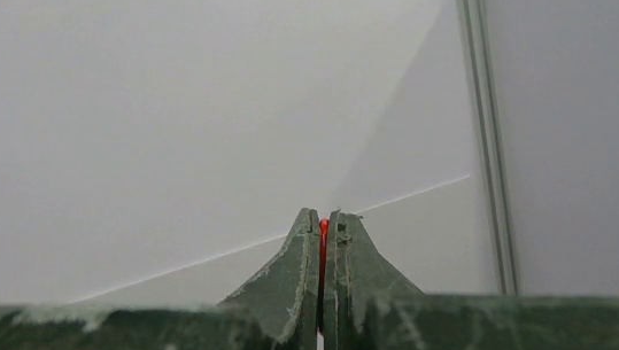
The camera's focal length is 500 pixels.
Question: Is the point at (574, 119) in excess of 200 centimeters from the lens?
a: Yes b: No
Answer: b

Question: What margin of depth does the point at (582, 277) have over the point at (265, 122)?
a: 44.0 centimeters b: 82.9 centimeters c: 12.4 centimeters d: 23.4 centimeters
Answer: c

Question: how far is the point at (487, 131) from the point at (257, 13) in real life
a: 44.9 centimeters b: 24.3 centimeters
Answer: a

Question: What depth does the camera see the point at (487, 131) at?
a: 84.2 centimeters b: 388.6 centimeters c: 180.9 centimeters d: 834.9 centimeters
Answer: a

